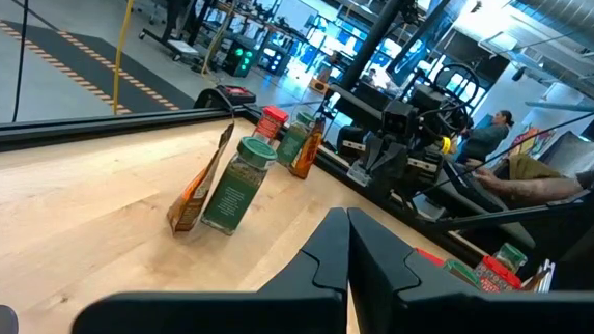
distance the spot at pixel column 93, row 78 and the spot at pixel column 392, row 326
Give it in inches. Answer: 112.1
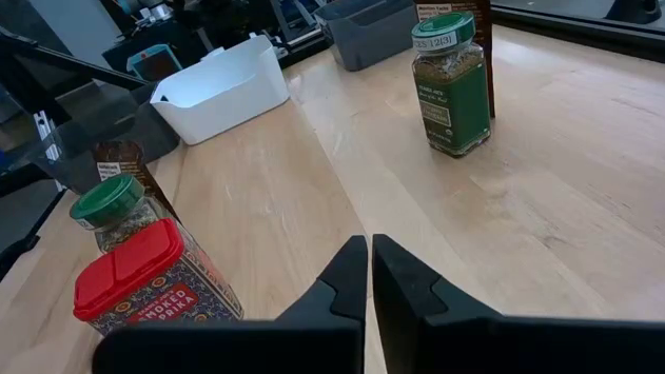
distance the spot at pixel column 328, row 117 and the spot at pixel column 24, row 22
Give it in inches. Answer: 224.3
